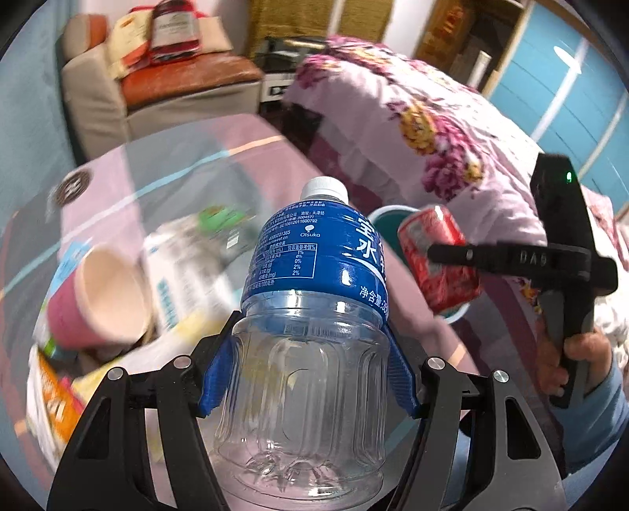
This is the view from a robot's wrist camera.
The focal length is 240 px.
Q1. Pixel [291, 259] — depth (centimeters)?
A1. The camera is 9.6 centimeters from pixel [291, 259].

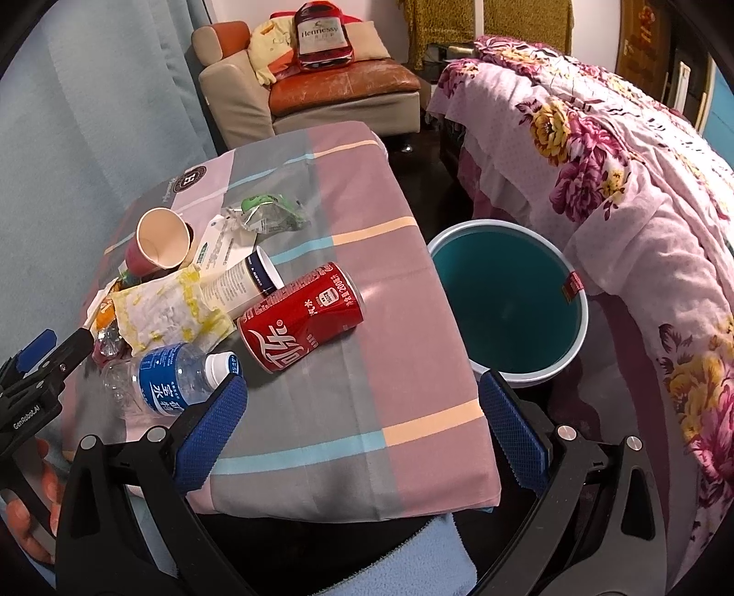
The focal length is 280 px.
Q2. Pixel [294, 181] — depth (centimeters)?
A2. The camera is 38.5 centimeters from pixel [294, 181].

